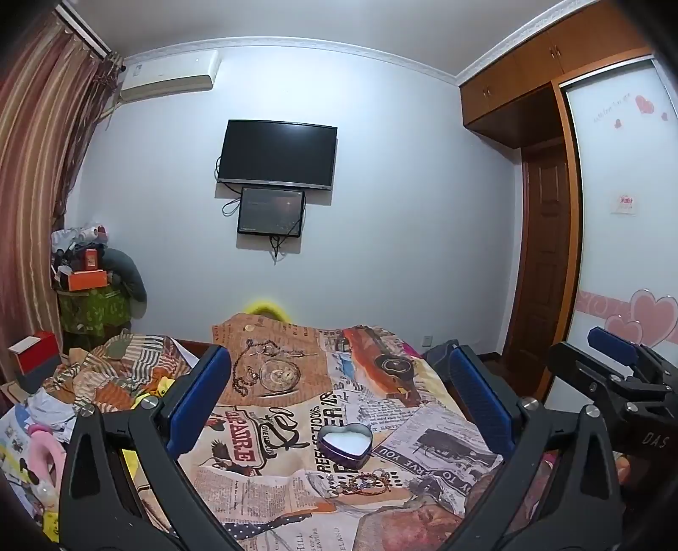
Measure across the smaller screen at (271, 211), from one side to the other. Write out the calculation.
True size ≈ 30.0 cm
Edge pixels: (269, 237), (273, 188)
Size in pixels = √((273 - 269)² + (237 - 188)²) = 49 px
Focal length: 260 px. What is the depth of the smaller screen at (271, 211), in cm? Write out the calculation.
Distance from the camera = focal length · true size / size in pixels = 260 · 30.0 / 49 = 159.2 cm
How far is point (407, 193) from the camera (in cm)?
173.9
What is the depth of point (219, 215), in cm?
151.7
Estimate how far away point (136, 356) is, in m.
0.84
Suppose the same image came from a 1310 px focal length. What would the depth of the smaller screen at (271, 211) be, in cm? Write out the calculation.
Distance from the camera = focal length · true size / size in pixels = 1310 · 30.0 / 49 = 802.0 cm
